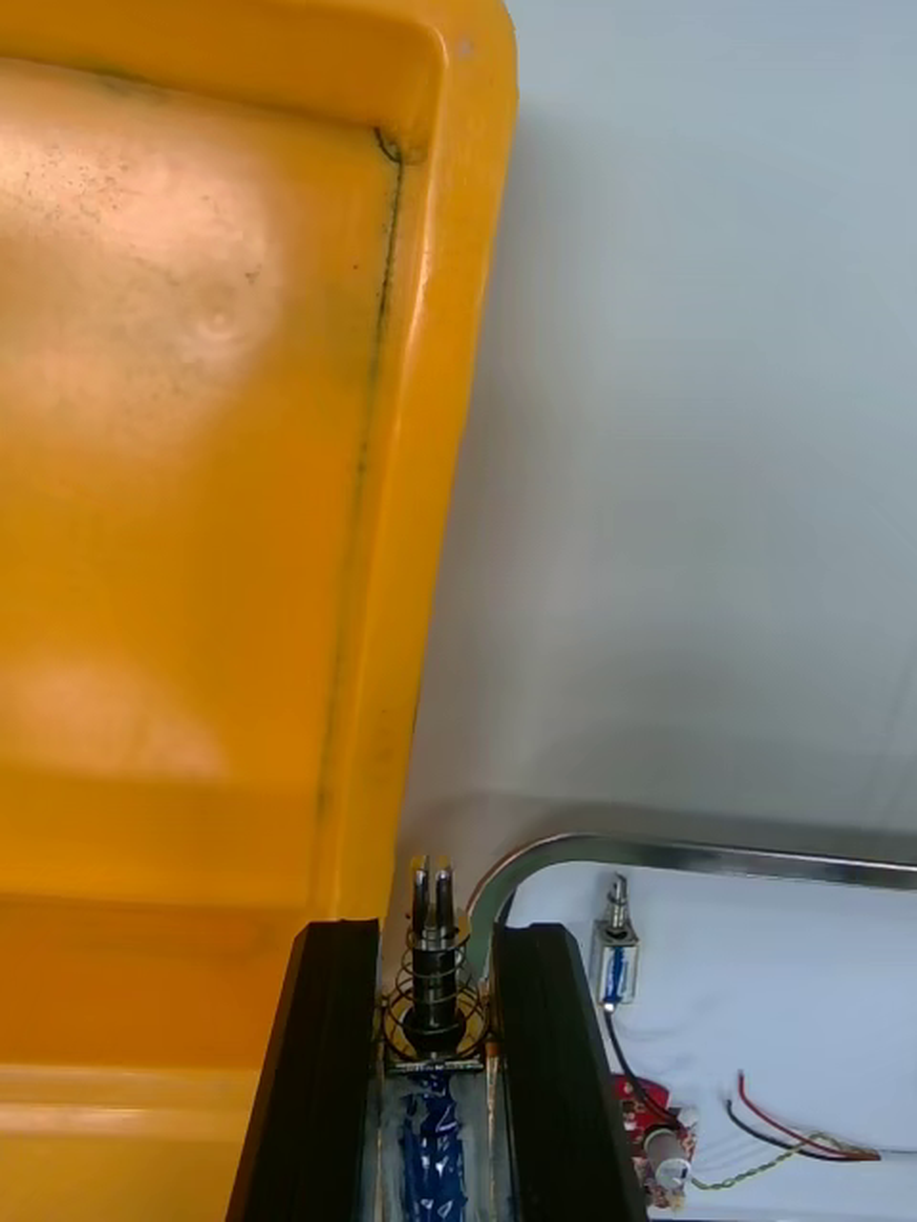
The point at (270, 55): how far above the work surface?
3.4 centimetres.
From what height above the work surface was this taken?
24.4 centimetres.
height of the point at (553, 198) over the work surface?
0.0 centimetres.
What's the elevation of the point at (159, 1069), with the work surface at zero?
6.5 centimetres.
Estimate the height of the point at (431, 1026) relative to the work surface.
17.2 centimetres.
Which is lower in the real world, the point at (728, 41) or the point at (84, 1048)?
The point at (728, 41).
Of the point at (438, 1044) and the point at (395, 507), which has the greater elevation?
The point at (438, 1044).
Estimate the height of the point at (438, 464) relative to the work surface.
7.0 centimetres.
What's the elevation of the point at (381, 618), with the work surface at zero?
6.9 centimetres.
